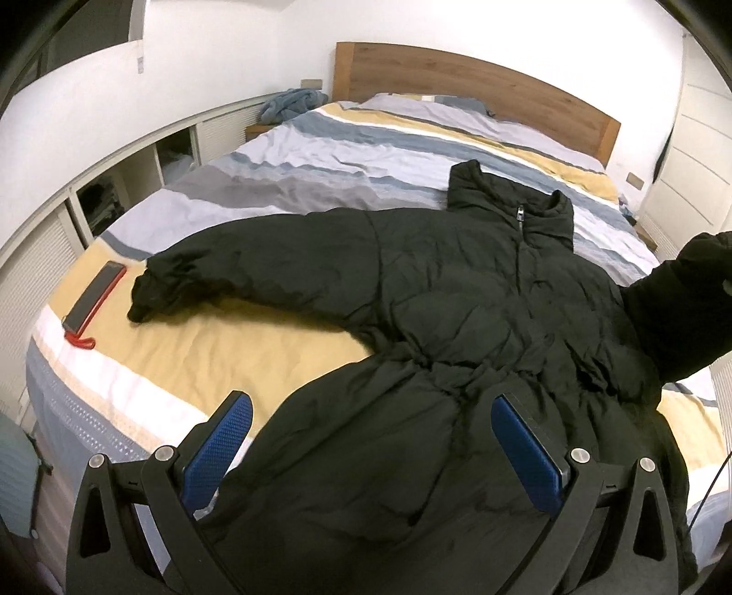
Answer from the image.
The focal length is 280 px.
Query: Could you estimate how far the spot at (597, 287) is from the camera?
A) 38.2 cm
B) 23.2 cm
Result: A) 38.2 cm
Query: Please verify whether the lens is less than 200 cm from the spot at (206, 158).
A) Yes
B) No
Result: A) Yes
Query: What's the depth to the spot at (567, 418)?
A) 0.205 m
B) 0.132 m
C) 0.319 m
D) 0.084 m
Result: A) 0.205 m
